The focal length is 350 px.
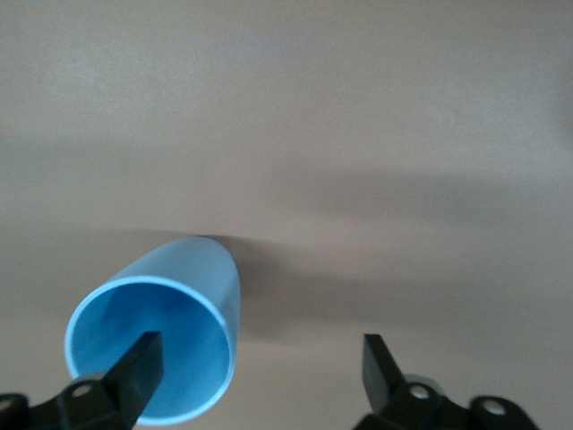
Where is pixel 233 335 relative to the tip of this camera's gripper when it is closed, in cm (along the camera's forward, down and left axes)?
(0.2, -0.3, 1.6)

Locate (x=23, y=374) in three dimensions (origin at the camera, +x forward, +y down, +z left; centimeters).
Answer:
(28.4, 13.1, 21.9)

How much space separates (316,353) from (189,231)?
5.51 inches

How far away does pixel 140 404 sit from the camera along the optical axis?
0.127m

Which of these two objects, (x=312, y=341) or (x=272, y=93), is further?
(x=312, y=341)

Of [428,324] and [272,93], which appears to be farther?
[428,324]

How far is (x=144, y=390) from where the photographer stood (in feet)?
0.433

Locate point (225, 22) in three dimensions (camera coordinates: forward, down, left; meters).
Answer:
(0.222, -0.125, 0.041)

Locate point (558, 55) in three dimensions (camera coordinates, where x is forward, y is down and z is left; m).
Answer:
(0.227, -0.106, -0.178)

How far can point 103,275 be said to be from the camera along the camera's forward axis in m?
0.263

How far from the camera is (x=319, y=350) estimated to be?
0.913ft

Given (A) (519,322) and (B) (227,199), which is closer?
(B) (227,199)

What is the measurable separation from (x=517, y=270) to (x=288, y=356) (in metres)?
0.190

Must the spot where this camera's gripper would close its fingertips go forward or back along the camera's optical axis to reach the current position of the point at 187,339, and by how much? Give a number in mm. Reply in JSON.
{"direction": "forward", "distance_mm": 67}

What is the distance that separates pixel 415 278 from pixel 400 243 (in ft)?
0.103

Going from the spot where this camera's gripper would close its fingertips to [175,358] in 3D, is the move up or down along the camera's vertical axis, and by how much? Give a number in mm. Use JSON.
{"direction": "down", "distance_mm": 28}

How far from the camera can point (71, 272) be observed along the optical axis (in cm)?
26.2

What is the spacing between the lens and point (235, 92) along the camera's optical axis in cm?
23.2

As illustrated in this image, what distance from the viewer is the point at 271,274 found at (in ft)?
0.862

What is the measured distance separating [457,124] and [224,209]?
0.174m

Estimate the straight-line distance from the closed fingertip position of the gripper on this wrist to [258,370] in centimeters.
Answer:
13.7

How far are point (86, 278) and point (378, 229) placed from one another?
22.4cm

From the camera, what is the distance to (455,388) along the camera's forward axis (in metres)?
0.287

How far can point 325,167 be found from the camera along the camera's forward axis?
0.799ft

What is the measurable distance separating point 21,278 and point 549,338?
418 millimetres
